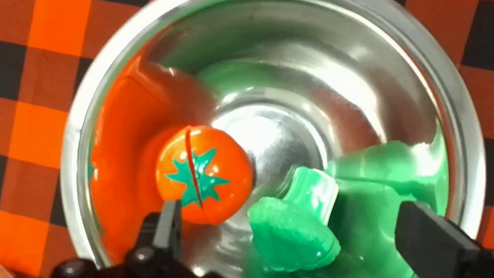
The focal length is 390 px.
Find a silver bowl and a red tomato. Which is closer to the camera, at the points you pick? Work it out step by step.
Silver bowl: pixel (470, 137), depth: about 17.2 cm
Red tomato: pixel (204, 174), depth: about 22.7 cm
Depths: 17.2 < 22.7
Closer: silver bowl
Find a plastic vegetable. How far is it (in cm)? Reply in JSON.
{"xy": [293, 233], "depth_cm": 20.6}
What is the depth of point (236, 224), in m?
0.259
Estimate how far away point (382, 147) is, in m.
0.211
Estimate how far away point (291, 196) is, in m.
0.221
